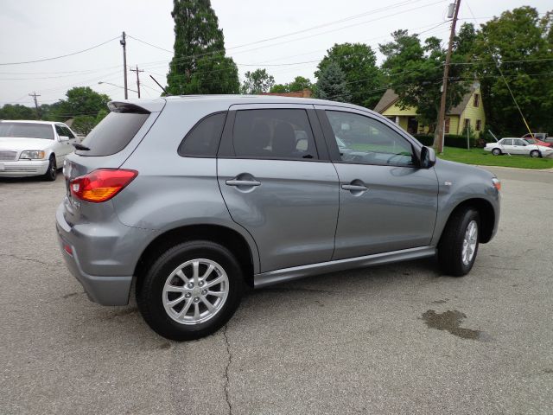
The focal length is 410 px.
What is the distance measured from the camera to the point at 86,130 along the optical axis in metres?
64.9

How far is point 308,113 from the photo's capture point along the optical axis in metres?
3.42

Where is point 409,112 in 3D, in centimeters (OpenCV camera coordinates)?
(1495, -1066, 4588)

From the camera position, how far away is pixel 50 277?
13.7 ft

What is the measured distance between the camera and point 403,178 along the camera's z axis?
374cm

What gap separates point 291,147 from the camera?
3.26 m

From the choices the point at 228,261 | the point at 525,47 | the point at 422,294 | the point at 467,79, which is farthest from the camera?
the point at 525,47

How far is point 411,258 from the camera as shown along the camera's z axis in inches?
156

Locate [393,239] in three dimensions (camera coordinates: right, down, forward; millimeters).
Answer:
(1090, 302, 3789)

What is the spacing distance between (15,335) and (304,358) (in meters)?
2.13

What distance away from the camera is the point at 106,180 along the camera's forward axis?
263 cm

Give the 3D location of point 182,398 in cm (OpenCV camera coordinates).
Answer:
(-54, 111, 236)

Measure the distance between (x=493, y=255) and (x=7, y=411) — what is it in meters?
5.24

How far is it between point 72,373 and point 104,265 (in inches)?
27.2

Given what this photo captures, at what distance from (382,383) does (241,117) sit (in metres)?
2.09

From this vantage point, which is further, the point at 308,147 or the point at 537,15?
the point at 537,15

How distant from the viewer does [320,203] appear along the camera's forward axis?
3.27 m

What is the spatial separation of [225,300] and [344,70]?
183 feet

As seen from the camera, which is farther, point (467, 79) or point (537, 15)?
point (537, 15)

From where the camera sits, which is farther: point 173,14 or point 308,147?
point 173,14

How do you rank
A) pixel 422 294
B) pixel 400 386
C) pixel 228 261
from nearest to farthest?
pixel 400 386, pixel 228 261, pixel 422 294

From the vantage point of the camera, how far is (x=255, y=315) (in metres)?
3.44

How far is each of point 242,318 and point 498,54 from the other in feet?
151
